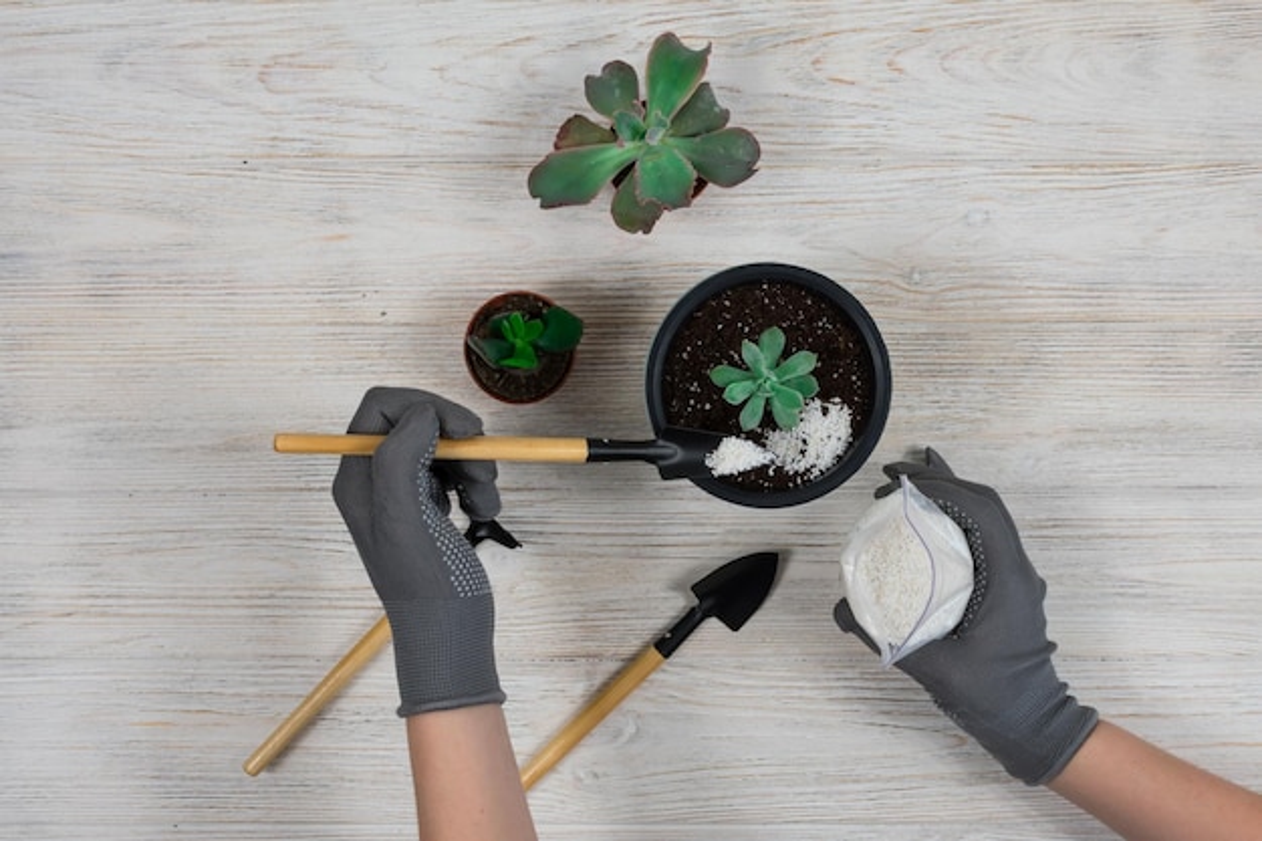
Q: What distance separates the wooden handle tool near (515, 448) from the camera?
(a) 35.1 in (b) 70.7 in (c) 17.4 in
A: (a) 35.1 in
Q: Estimate the distance between the camera and the gray glove cuff near (1035, 735).
(a) 38.0 in (b) 12.2 in (c) 21.5 in (d) 67.1 in
A: (a) 38.0 in
Q: How far off is the plastic bag of white sand from whoever took this picture?
(a) 17.4 in (b) 35.6 in (c) 4.1 in (d) 8.5 in
A: (b) 35.6 in
